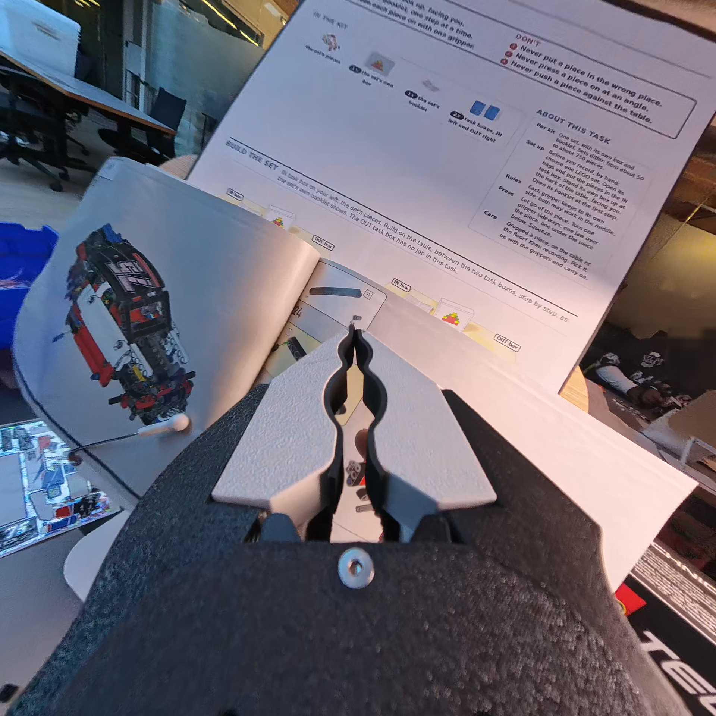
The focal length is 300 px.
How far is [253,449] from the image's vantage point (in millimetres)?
75

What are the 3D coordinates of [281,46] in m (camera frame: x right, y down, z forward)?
(-0.055, -0.224, 0.216)

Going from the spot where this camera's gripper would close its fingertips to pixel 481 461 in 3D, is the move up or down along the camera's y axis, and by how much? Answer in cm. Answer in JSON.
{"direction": "down", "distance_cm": 3.9}

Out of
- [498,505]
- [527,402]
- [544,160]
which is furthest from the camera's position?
[544,160]

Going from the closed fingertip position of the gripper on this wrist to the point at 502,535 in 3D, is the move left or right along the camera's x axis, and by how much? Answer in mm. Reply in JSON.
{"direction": "right", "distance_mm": 28}

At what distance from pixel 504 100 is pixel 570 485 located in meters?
0.245

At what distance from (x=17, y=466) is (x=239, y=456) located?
1.403ft

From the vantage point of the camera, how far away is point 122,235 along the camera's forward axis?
209 millimetres

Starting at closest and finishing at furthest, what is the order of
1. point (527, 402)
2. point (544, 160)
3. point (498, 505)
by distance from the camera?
point (498, 505) → point (527, 402) → point (544, 160)

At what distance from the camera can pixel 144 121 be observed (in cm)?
246.0

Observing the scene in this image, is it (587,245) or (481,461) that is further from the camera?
(587,245)

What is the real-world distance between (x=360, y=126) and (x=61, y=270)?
0.255 metres

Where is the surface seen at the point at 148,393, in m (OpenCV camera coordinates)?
(-0.134, 0.023, 0.191)

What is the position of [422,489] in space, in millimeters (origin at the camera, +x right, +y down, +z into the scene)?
(14, 29, 66)

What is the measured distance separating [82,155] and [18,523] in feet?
15.738

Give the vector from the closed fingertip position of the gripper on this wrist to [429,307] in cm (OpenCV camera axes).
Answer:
(4.4, -1.7, 3.3)

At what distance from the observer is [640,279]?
261.4 cm

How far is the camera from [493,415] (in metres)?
0.169

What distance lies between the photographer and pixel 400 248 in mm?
191

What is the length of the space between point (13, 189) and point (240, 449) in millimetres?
3544

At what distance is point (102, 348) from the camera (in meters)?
0.203

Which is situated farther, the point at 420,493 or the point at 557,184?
the point at 557,184

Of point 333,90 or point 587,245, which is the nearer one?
point 587,245

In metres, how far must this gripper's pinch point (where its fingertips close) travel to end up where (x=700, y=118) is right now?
0.254

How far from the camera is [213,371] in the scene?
7.08 inches

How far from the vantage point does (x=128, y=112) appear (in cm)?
242.1

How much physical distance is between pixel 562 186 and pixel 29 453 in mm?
560
